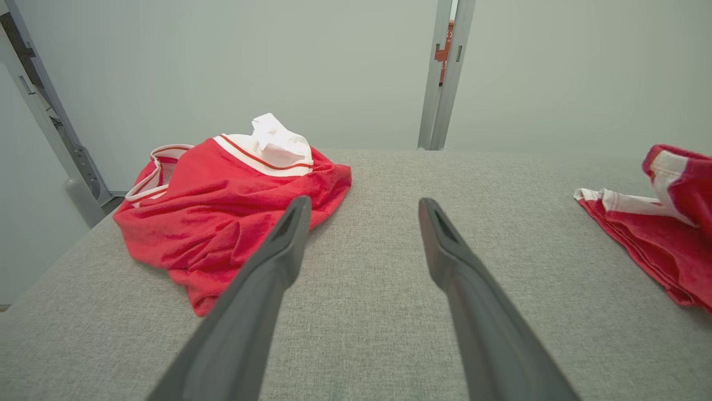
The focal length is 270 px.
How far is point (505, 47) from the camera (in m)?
0.626
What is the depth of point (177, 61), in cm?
63.6
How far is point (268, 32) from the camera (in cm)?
60.8
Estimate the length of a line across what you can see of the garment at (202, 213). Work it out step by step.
True span ≈ 18.7 cm
Endpoints: (143, 261), (301, 136)
Span in pixels = √((301 - 143)² + (261 - 136)²) = 201 px
